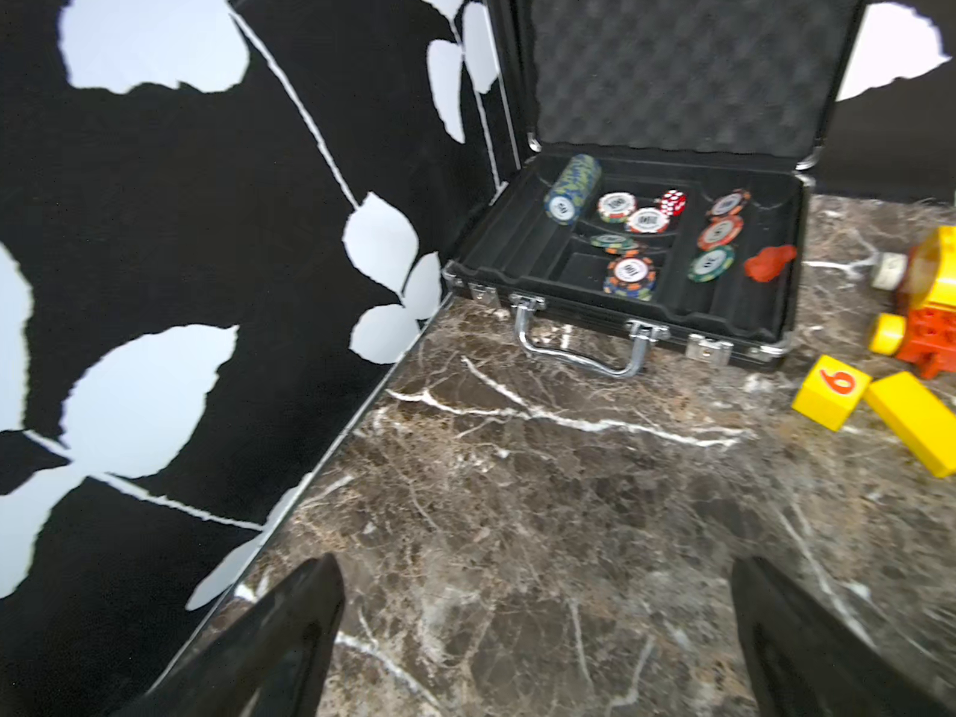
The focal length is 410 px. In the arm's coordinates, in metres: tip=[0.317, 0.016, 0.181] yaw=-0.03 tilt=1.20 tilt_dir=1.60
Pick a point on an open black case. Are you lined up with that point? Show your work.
Open black case: at (590, 314)
Going straight down, the gripper lands at: (579, 657)
Error right in the picture ≈ 0.027 m
Error up in the picture ≈ 0.206 m
Picture right, in the arm's axes = (cos(yaw), sin(yaw)) = (cos(-0.03), sin(-0.03)) = (1.000, -0.030)
Picture up, in the arm's axes = (-sin(yaw), cos(yaw)) = (0.030, 1.000)
Move = error right · picture right + error up · picture up = 0.027 · (1.000, -0.030) + 0.206 · (0.030, 1.000) = (0.033, 0.205) m
New position = tip + move = (0.317, 0.016) + (0.033, 0.205) = (0.350, 0.221) m
Distance to move = √(0.033² + 0.205²) = 0.208 m
Lined up (within 0.02 m)? 0.208 ≥ 0.02, so no
